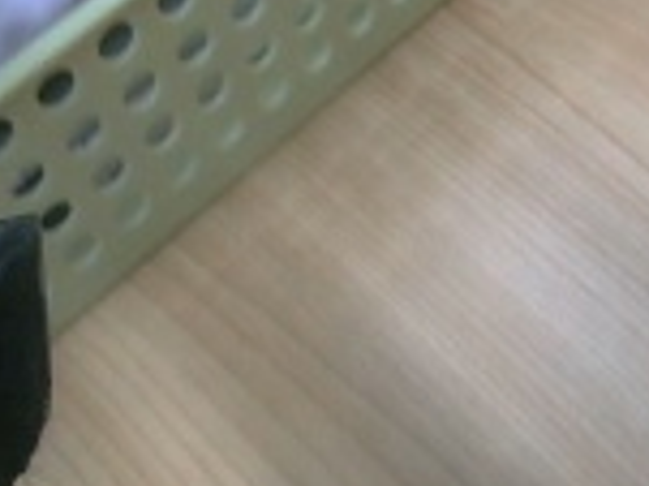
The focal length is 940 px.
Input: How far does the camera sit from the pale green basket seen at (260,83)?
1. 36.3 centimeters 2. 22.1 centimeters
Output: 2. 22.1 centimeters
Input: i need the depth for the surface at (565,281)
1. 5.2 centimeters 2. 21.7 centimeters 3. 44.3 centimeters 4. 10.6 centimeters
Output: 2. 21.7 centimeters
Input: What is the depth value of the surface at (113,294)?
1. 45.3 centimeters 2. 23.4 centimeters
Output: 2. 23.4 centimeters
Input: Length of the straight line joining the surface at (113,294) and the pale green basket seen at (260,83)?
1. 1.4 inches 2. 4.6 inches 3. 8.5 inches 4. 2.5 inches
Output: 4. 2.5 inches
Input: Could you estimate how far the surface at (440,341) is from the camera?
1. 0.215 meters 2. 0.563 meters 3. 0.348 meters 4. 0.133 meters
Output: 1. 0.215 meters
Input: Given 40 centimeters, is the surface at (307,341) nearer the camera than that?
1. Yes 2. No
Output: 1. Yes
